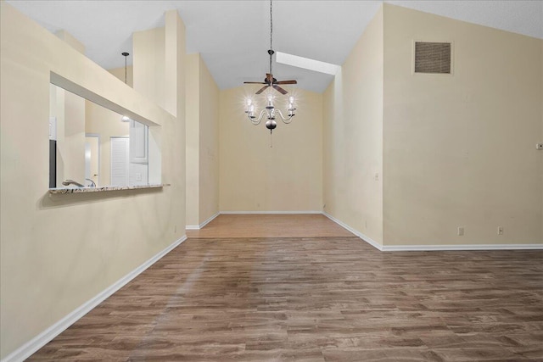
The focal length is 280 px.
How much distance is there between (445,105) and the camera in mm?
4438

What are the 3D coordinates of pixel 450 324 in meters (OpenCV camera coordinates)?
(1.41, 1.13, 2.18)

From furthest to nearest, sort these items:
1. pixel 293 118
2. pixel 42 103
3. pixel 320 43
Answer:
1. pixel 293 118
2. pixel 320 43
3. pixel 42 103

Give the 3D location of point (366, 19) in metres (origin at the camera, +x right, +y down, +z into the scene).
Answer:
(1.66, -2.82, 4.82)

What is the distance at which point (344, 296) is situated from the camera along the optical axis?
2689 millimetres

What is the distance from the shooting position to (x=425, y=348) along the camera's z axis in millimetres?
1871

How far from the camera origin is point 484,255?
4121 mm

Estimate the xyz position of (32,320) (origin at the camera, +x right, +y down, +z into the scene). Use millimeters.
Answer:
(-1586, 924, 1838)

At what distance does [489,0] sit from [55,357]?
6.22 metres

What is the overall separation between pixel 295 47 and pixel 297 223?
4295 millimetres

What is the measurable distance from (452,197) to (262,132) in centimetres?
619

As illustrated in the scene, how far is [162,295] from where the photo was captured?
274 centimetres

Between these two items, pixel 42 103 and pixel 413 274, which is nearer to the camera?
pixel 42 103

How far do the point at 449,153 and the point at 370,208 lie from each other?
153 centimetres

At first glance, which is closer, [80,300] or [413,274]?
[80,300]

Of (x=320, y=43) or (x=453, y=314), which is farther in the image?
(x=320, y=43)

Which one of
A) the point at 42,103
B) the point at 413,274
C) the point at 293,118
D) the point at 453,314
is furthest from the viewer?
the point at 293,118

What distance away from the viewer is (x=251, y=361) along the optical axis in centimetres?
174

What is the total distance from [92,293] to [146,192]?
4.78ft

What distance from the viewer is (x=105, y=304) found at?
2.53m

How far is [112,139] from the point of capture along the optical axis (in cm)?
716

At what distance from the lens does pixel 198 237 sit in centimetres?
544

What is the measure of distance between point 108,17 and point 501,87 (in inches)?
254
